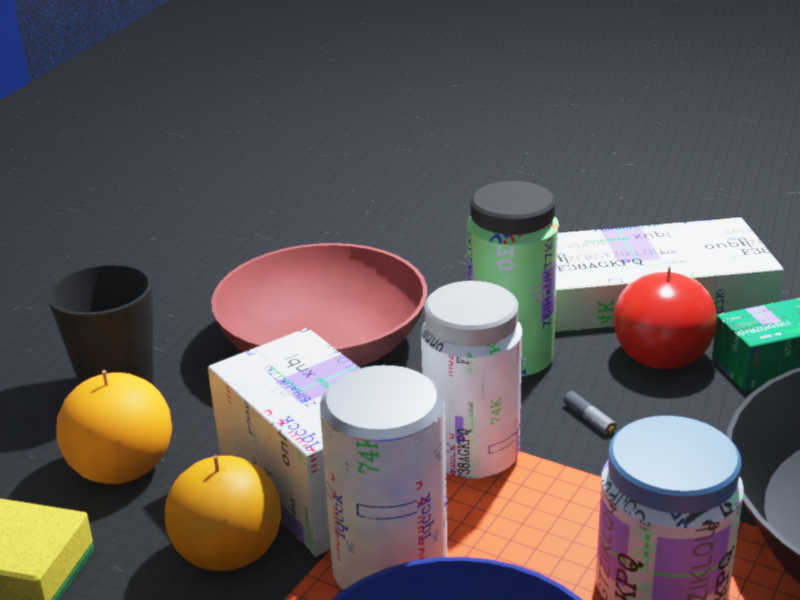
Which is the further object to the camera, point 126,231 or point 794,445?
point 126,231

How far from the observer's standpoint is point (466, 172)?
1.183 meters

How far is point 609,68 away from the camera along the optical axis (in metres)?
1.424

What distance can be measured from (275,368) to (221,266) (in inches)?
11.84

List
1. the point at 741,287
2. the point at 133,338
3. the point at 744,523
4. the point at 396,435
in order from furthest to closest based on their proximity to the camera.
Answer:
1. the point at 741,287
2. the point at 133,338
3. the point at 744,523
4. the point at 396,435

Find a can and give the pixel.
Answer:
(383, 470)

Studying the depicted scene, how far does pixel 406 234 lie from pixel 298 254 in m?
0.143

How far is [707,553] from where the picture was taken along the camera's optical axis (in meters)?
0.622

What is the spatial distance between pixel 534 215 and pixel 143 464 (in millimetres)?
300

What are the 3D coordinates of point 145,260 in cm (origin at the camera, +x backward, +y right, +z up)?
(-104.7, -22.0, 3.4)

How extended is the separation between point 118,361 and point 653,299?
371 mm

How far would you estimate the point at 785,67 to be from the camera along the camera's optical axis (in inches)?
55.38

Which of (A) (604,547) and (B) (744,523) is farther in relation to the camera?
(B) (744,523)

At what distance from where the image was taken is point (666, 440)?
25.19 inches

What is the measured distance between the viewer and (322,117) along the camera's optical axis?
132.1 cm

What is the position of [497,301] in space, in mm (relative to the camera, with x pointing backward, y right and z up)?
(-732, 59, -1)

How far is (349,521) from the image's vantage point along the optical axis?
64.7cm

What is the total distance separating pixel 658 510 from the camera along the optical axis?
61.2 cm
